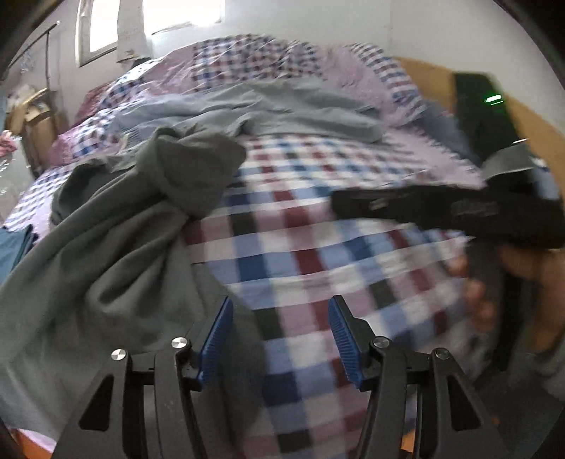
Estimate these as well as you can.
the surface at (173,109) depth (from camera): 0.467 m
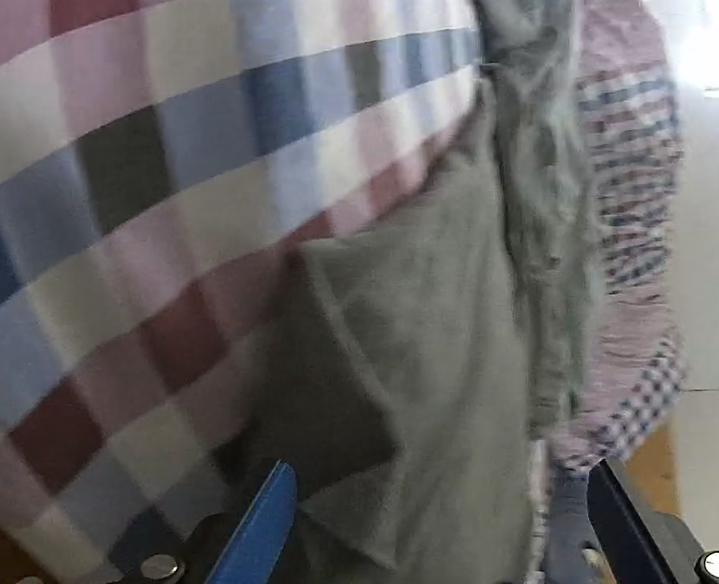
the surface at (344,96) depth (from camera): 0.159 m
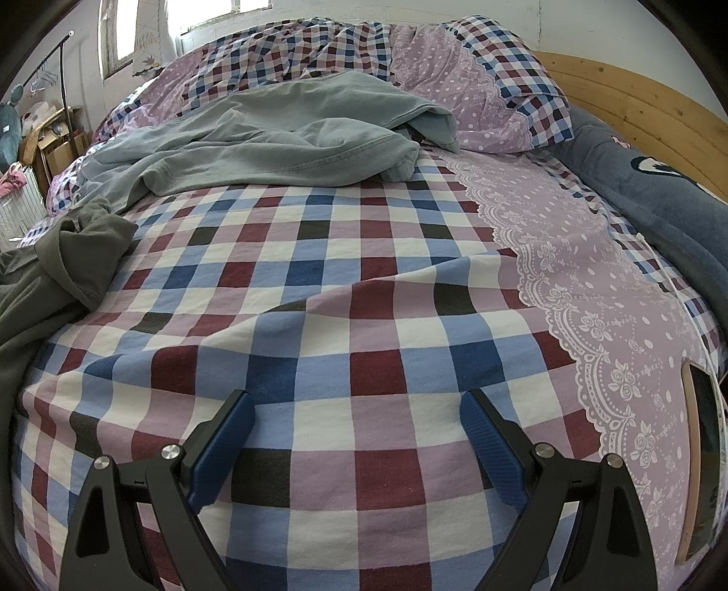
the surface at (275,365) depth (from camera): 0.124 m
